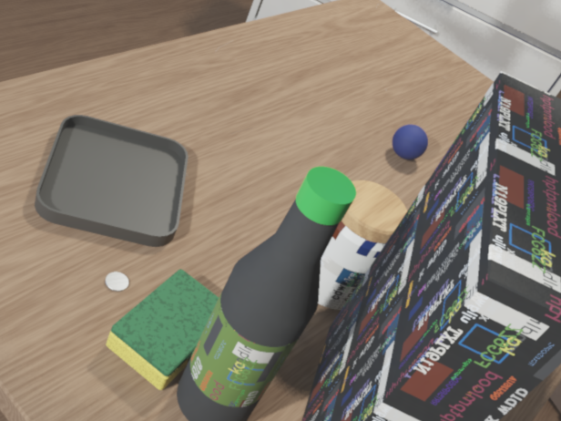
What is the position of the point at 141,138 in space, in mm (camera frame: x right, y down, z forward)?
(-142, -73, 721)

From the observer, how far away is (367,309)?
514 mm

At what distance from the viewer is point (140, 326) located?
1.760 ft

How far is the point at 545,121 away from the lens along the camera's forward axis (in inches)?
16.81

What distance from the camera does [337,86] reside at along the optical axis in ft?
3.100

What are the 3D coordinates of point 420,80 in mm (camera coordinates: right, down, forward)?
(203, -188, 1038)

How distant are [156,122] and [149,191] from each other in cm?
11.3

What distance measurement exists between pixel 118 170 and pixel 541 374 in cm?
46.1

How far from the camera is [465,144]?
457 millimetres

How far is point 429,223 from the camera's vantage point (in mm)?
452

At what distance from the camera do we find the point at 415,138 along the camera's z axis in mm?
845

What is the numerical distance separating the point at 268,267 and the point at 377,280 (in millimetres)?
130

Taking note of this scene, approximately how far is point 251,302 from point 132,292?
188 millimetres

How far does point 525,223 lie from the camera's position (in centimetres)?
34.2

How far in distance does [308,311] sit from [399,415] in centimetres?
9.5

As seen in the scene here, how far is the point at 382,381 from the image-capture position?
0.386 meters

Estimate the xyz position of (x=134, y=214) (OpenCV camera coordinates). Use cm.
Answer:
(-13.4, 0.4, 64.7)
